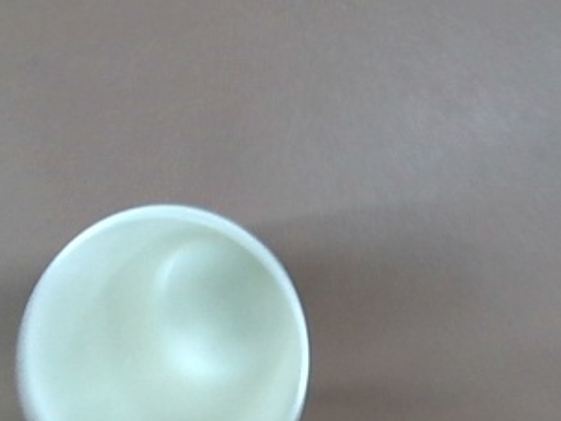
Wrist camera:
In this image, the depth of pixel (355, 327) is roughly 26 cm.
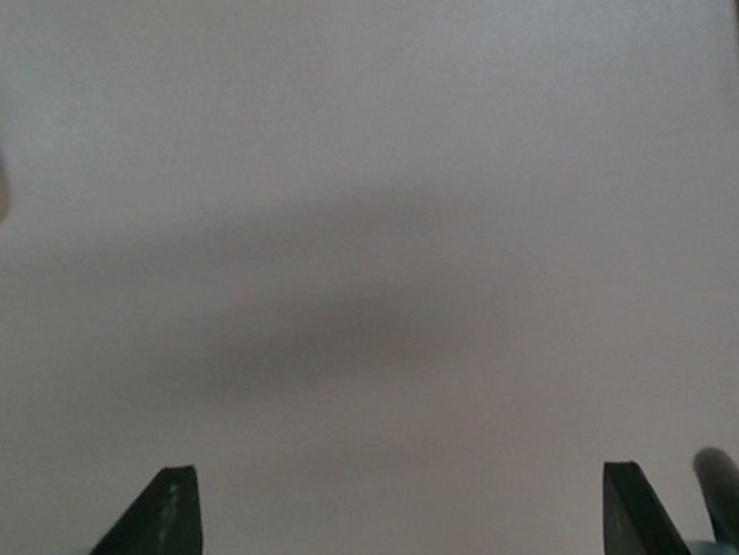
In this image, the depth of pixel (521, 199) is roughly 49 cm.
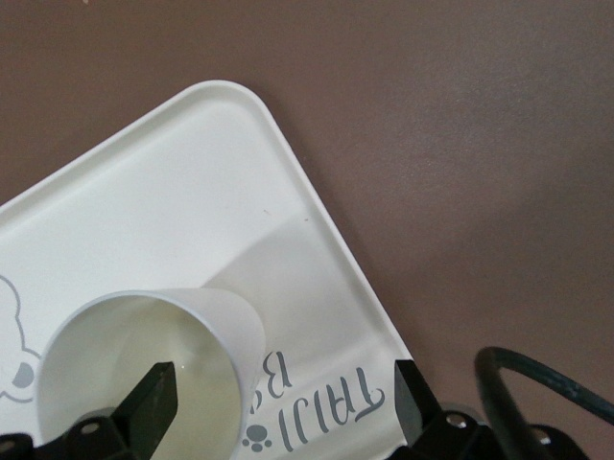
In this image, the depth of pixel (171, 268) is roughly 21 cm.
